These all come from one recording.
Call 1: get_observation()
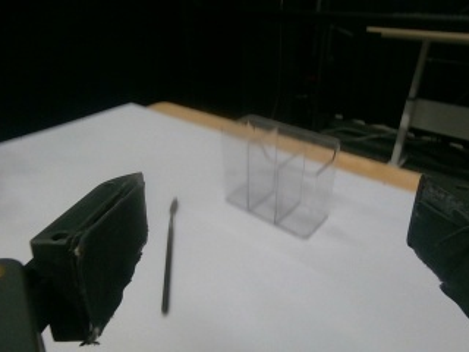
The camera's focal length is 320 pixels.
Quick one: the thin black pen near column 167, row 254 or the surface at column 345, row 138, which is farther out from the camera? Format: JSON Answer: {"value": "surface at column 345, row 138"}
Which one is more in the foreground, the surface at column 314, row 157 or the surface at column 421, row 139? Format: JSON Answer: {"value": "surface at column 314, row 157"}
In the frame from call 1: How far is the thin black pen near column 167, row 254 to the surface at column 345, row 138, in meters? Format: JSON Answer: {"value_m": 1.939}
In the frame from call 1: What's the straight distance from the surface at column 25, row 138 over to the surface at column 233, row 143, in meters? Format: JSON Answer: {"value_m": 0.456}
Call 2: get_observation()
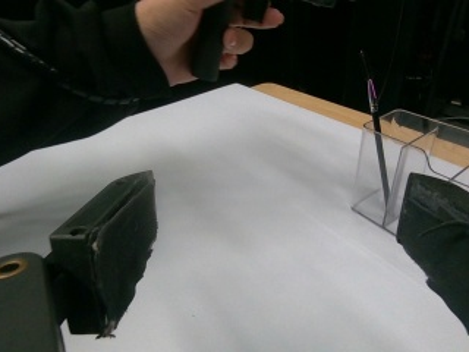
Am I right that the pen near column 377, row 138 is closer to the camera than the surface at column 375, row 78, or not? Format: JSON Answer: {"value": true}
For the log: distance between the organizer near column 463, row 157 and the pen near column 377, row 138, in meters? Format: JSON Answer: {"value_m": 0.078}
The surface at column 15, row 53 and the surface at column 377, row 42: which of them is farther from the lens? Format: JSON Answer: {"value": "surface at column 377, row 42"}
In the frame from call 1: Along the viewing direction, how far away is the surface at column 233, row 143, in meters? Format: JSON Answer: {"value_m": 0.369}
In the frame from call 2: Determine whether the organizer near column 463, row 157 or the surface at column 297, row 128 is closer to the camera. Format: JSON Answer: {"value": "organizer near column 463, row 157"}
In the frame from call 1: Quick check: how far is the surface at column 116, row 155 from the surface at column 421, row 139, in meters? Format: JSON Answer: {"value_m": 2.047}
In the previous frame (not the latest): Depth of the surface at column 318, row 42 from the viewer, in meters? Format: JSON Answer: {"value_m": 1.762}
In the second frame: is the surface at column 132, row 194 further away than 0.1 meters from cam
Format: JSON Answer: {"value": false}
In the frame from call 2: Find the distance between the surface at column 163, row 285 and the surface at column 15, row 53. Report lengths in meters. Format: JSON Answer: {"value_m": 0.219}
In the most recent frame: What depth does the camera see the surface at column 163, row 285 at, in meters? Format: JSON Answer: {"value_m": 0.287}
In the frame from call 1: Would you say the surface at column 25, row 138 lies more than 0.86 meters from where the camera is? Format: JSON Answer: {"value": false}
